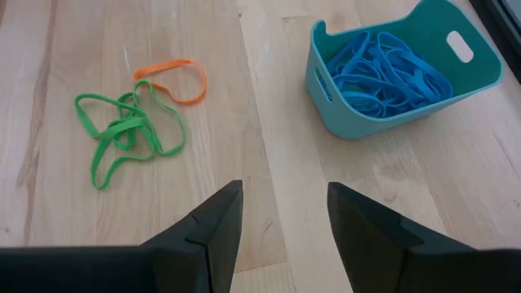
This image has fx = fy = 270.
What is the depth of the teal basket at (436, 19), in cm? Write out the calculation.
Actual span ≈ 15.7 cm
Edge pixels: (308, 89), (479, 32)
Span in pixels = sqrt((479 - 308)^2 + (89 - 32)^2) = 180 px
Depth = focal length * actual span / span in pixels = 270 * 15.7 / 180 = 23.6 cm
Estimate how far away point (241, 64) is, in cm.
26.7
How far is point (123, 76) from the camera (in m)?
0.25
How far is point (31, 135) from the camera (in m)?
0.22
